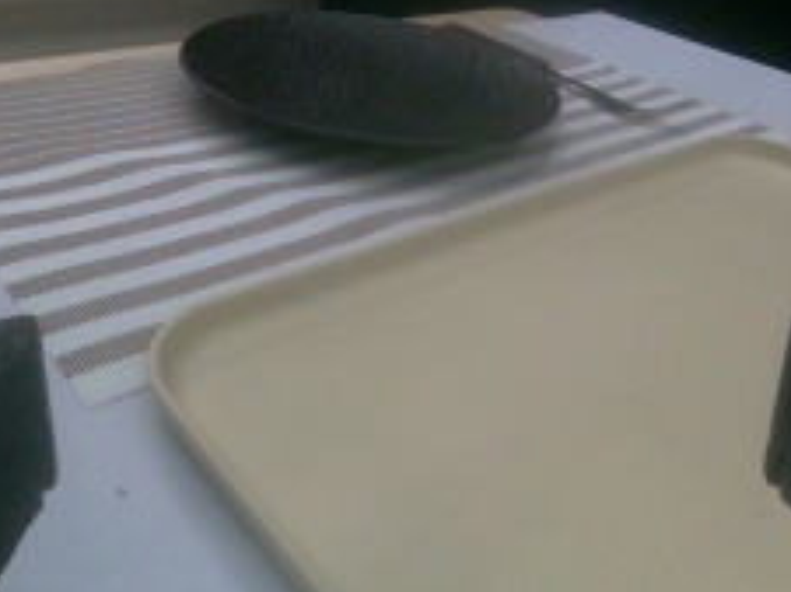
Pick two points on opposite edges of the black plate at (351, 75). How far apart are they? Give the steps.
True size: about 20.5 cm
Edges: (180, 52), (558, 106)
Size in pixels = sqrt((558 - 180)^2 + (106 - 52)^2) = 382 px
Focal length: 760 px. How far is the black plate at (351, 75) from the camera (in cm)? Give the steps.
Distance = focal length * true size / size in pixels = 760 * 20.5 / 382 = 40.8 cm
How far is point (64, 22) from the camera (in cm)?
149.8
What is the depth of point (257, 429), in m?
0.211
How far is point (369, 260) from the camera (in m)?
0.279
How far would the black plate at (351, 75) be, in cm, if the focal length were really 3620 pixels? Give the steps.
Distance = focal length * true size / size in pixels = 3620 * 20.5 / 382 = 194.3 cm
